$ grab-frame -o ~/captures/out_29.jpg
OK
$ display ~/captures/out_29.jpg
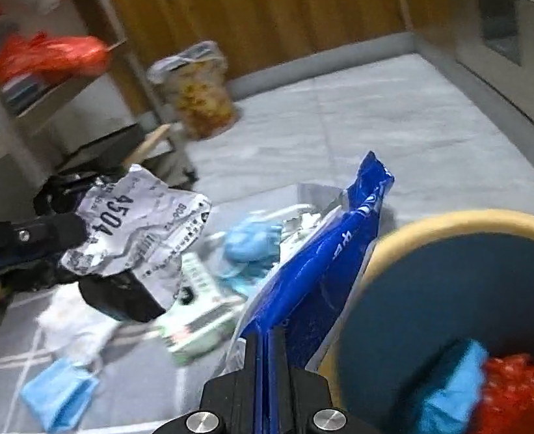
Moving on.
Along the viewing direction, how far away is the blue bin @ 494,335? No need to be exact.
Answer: 36 centimetres
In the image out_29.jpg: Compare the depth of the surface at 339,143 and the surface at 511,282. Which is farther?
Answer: the surface at 339,143
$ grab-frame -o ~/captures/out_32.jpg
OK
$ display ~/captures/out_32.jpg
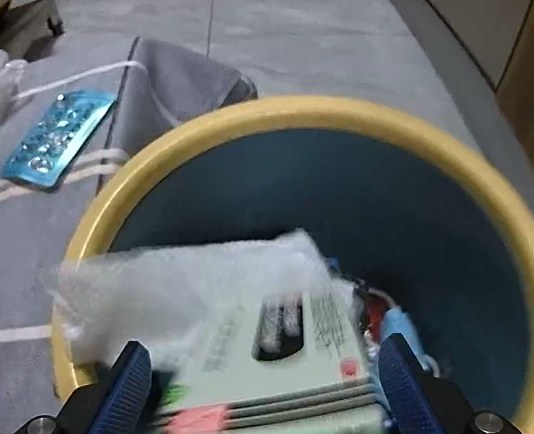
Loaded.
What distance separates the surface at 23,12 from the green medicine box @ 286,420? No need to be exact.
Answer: 102 centimetres
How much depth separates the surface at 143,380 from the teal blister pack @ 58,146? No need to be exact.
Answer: 16 centimetres
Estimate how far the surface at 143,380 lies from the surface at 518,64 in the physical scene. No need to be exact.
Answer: 56 centimetres
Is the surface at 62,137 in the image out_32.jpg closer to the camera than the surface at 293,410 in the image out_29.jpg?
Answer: no
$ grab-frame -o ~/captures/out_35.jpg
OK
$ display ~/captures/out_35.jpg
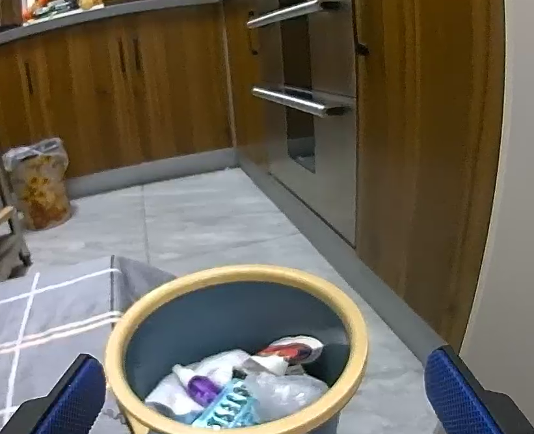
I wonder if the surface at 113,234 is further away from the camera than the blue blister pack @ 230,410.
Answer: yes
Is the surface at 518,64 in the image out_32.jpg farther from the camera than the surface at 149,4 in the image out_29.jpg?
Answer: no
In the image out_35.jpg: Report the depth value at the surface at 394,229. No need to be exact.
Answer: 66 centimetres
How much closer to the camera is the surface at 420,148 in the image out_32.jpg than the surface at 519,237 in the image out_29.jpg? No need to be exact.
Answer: 7 centimetres
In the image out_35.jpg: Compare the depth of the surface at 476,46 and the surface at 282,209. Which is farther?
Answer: the surface at 282,209
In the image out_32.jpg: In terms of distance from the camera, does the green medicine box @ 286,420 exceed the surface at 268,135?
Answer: no
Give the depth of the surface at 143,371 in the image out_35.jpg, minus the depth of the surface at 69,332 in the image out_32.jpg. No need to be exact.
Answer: 25 centimetres
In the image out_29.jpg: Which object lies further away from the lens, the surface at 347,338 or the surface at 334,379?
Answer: the surface at 347,338
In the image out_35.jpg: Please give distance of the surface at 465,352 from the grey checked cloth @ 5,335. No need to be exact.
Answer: 56 centimetres
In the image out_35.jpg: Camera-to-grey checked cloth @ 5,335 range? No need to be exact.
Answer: 43 centimetres
